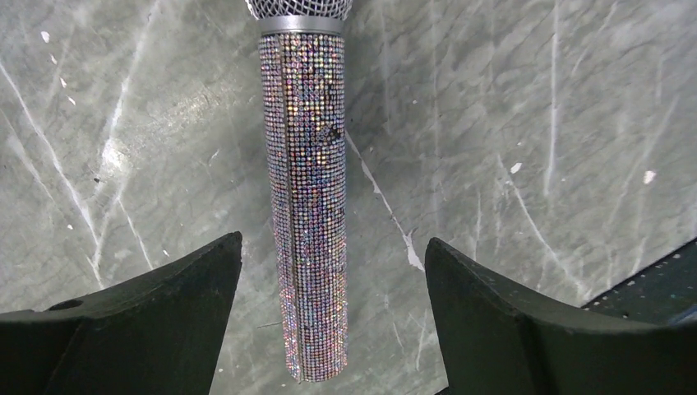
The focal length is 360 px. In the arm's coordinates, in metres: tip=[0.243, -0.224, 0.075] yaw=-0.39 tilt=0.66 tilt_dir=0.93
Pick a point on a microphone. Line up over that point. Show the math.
Microphone: pixel (301, 43)
Going straight down, the gripper lands at: (325, 222)
Gap right in the image ≈ -0.010 m
Gap up in the image ≈ 0.080 m
Image right, in the arm's axes = (cos(yaw), sin(yaw)) = (cos(-0.39), sin(-0.39)) = (0.925, -0.380)
Image up, in the arm's axes = (-sin(yaw), cos(yaw)) = (0.380, 0.925)
Move = gap right * image right + gap up * image up = -0.010 * (0.925, -0.380) + 0.080 * (0.380, 0.925) = (0.021, 0.078) m
Goal = tip + move = (0.243, -0.224) + (0.021, 0.078) = (0.264, -0.146) m
Distance to move = sqrt(0.021^2 + 0.078^2) = 0.081 m
Lined up to begin with (within 0.02 m)? 0.081 >= 0.02, so no
